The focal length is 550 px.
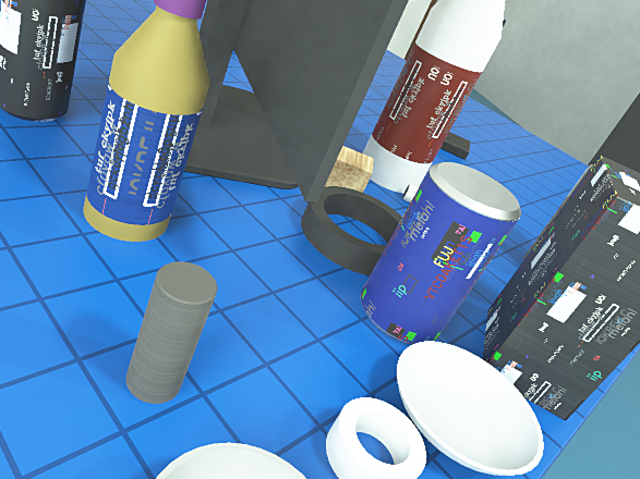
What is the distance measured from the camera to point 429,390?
14.87 inches

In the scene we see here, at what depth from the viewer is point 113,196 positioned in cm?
36.3

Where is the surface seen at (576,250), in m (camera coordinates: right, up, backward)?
(0.159, -0.006, -0.361)

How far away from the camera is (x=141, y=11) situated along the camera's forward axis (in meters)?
0.827

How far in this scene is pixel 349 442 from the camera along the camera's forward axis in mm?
297

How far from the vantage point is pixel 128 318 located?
32.8cm

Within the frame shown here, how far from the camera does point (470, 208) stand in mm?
351

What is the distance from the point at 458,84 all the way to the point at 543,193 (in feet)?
1.072

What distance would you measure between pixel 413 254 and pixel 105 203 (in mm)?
212

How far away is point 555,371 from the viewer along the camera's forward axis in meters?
0.401

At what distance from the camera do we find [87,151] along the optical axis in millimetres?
455

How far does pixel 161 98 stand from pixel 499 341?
289mm

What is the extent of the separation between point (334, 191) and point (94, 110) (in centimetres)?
24.5

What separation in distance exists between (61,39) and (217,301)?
0.827ft

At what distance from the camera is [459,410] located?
0.373 m

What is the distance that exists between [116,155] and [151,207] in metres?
0.045

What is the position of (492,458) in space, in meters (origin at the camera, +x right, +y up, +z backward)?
(0.102, -0.131, -0.349)

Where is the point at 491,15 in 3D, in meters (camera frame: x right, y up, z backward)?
(0.164, 0.216, -0.535)
